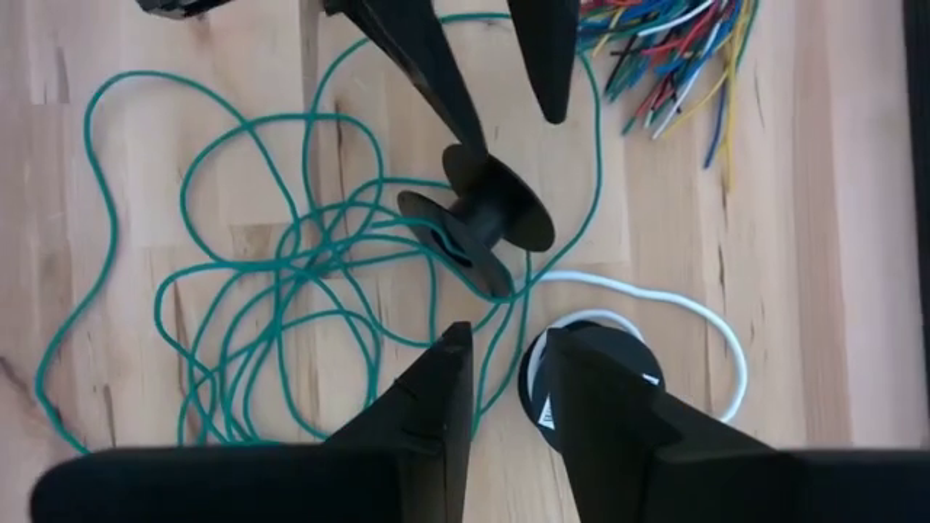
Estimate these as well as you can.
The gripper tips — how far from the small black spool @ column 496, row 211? 9.1 centimeters
